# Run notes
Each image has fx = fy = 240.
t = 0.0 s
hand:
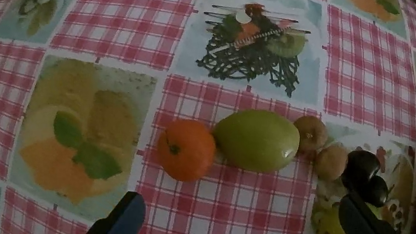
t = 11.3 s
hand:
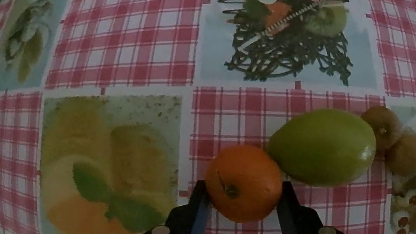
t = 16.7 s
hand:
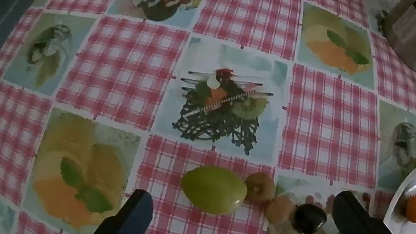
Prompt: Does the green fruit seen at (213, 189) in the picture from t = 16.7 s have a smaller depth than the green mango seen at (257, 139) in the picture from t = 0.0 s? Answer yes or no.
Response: no

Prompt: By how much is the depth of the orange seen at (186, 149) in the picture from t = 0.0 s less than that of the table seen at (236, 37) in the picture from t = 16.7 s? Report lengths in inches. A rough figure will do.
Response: 5 inches

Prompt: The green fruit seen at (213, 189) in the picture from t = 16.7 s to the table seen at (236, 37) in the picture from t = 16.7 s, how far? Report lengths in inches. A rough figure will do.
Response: about 7 inches

